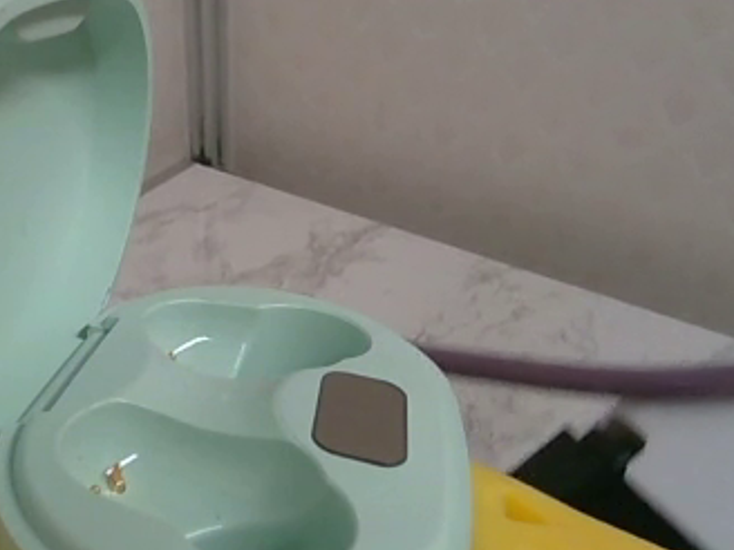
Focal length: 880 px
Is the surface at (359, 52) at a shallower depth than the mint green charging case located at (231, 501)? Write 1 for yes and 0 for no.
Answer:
0
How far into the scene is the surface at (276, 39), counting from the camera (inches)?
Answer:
Looks like 36.4 in.
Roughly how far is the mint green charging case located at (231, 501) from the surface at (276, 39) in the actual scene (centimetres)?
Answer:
About 89.3 cm, straight-line.
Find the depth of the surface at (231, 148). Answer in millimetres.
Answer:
Roughly 1018 mm from the viewpoint.
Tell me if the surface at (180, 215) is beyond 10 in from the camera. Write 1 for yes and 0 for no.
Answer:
1
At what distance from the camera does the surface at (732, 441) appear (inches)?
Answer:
Maybe 7.1 in.
